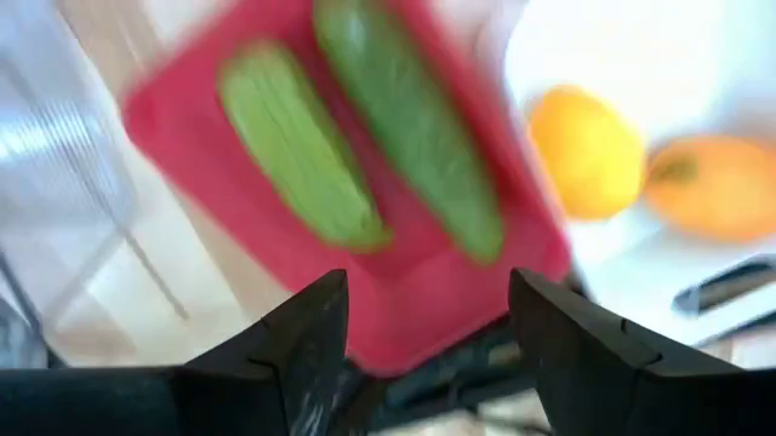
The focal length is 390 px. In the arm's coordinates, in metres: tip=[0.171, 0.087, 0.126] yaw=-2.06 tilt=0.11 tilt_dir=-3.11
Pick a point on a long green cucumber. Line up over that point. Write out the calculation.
Long green cucumber: at (397, 95)
Spot straight below the gripper: (405, 170)
Gap right in the picture ≈ -0.004 m
Gap up in the picture ≈ 0.037 m
Picture right, in the arm's axes = (cos(yaw), sin(yaw)) = (cos(-2.06), sin(-2.06)) = (-0.470, -0.883)
Picture up, in the arm's axes = (-sin(yaw), cos(yaw)) = (0.883, -0.470)
Move = gap right × picture right + gap up × picture up = -0.004 × (-0.470, -0.883) + 0.037 × (0.883, -0.470) = (0.035, -0.014) m
Target = tip + move = (0.171, 0.087) + (0.035, -0.014) = (0.206, 0.073) m
Distance to move = √(0.035² + (-0.014)²) = 0.038 m
Already lined up (within 0.02 m)? 0.038 ≥ 0.02, so no
